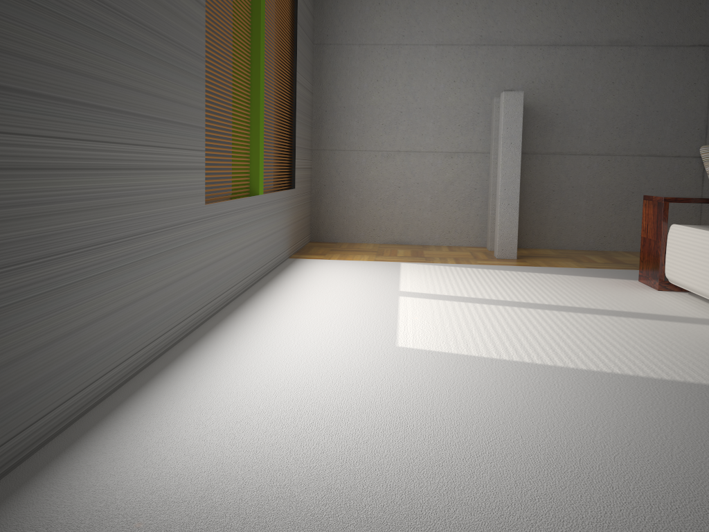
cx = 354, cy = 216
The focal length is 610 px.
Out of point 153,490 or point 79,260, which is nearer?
point 153,490

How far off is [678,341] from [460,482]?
6.89ft

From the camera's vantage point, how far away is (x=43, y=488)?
1665 millimetres

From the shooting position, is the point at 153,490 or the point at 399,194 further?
the point at 399,194

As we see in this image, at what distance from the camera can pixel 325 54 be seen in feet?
23.3

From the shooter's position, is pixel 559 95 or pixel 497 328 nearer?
pixel 497 328

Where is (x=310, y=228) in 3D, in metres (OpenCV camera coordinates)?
(-0.52, 0.14, 7.27)

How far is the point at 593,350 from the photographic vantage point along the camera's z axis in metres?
3.08

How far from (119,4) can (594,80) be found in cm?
585

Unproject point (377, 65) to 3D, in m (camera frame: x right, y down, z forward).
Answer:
(0.27, -1.75, 7.07)

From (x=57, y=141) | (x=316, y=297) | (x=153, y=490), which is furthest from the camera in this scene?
(x=316, y=297)

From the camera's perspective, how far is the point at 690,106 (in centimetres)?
683

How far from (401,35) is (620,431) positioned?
568 cm

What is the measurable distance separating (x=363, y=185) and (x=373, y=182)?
12cm

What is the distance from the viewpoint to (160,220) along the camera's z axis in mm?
2784

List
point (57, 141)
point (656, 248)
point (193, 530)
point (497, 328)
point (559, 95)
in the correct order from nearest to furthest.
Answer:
point (193, 530)
point (57, 141)
point (497, 328)
point (656, 248)
point (559, 95)

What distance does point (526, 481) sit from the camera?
5.77 feet

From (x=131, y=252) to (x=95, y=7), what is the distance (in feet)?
3.10

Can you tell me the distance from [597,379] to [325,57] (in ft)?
17.5

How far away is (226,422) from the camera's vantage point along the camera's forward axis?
2.11 m

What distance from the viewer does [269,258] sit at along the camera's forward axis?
200 inches

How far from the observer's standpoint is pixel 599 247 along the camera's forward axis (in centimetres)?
703

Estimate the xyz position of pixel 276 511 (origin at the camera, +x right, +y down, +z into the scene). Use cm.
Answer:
(-20, 76, 158)
